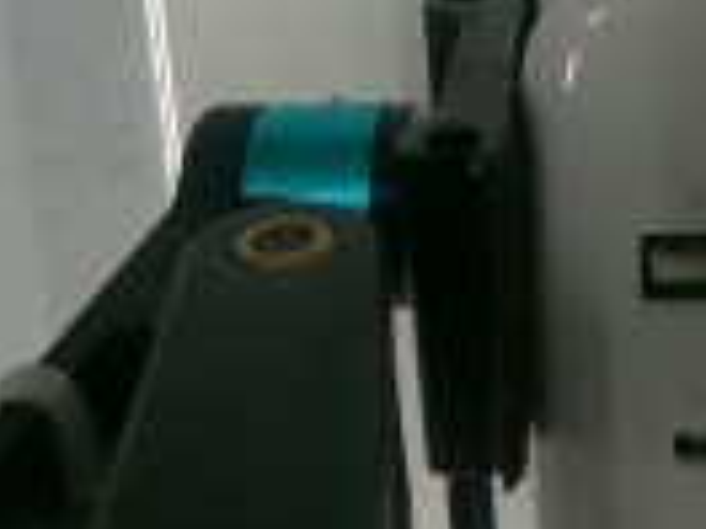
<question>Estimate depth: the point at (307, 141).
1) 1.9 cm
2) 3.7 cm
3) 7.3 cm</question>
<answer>3) 7.3 cm</answer>
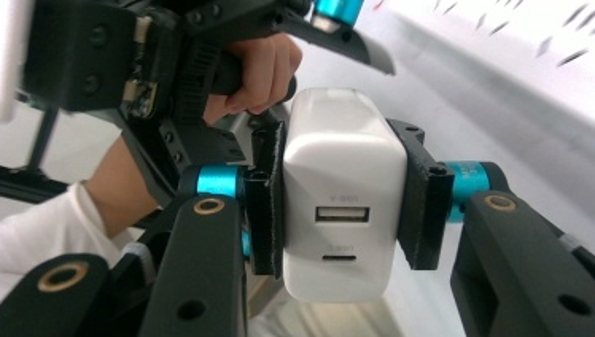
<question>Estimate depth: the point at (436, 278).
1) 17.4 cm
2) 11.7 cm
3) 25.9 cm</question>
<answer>1) 17.4 cm</answer>
